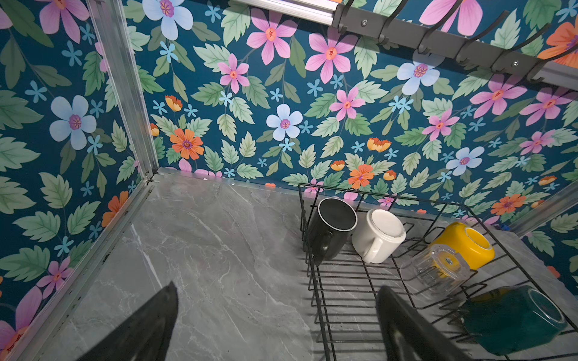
**quick q: the spot at (211, 77) farther from cam than the spot at (475, 172)?**
No.

**Determine whether the spot at (111, 249) is located at a distance greater than 20 cm from the camera.**
Yes.

**How far is the spot at (475, 172) away from the spot at (128, 144)? Round it.**
94 cm.

**Between the spot at (314, 90) and the spot at (124, 199), which is at greater depth?**
The spot at (124, 199).

**Let me know the depth of the spot at (128, 144). Round it.**
51 cm.

**Find the distance between the spot at (285, 164) and the camera. Round it.**
57 cm.

